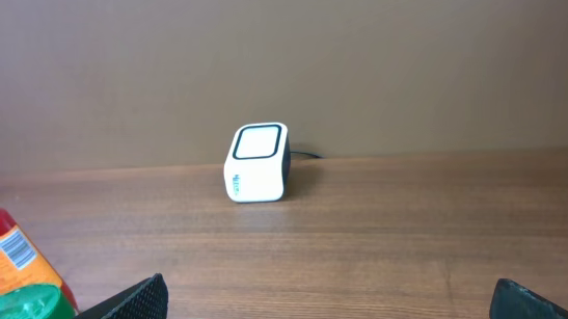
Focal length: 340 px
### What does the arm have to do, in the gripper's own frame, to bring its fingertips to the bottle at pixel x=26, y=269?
257 mm to the left, 122 mm down and 149 mm forward

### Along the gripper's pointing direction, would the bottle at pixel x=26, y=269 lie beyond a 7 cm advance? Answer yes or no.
yes

